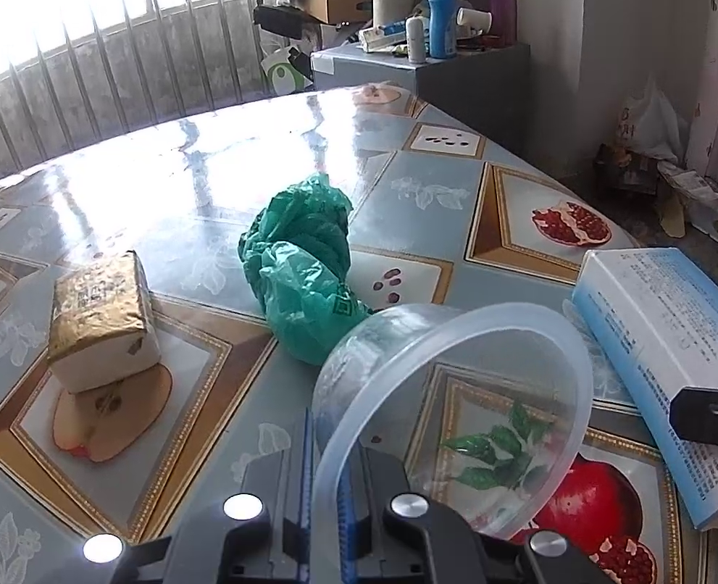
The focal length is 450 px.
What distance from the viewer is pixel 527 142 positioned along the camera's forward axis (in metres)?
1.358

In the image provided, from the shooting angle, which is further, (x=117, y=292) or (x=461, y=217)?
(x=461, y=217)

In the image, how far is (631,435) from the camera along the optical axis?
0.519 ft

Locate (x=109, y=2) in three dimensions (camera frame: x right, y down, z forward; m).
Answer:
(-1.076, -1.338, 1.478)

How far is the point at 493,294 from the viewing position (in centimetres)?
22.6

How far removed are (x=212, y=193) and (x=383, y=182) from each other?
12.9cm

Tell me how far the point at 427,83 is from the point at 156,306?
84.8cm

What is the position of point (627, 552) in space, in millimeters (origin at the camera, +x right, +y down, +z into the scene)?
(100, 90, 119)

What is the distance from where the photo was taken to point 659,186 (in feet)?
3.489

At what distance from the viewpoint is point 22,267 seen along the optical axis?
0.276m

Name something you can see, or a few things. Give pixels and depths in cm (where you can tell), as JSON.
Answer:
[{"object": "crumpled green plastic bag", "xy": [306, 268], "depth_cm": 17.3}, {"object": "clear plastic cup", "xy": [451, 414]}, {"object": "grey cabinet", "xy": [431, 80], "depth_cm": 89.3}, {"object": "round table", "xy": [200, 188], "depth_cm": 33.4}, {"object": "gold tissue pack", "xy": [101, 319], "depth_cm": 18.2}]

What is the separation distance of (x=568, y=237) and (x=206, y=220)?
0.240m

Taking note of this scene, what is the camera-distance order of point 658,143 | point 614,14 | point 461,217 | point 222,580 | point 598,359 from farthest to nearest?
point 658,143 > point 614,14 > point 461,217 > point 598,359 > point 222,580

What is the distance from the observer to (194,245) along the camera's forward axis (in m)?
0.272

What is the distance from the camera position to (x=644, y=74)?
3.774ft

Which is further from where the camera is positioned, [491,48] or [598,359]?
[491,48]

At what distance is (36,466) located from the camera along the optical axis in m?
0.153

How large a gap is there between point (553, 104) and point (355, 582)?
1457 mm
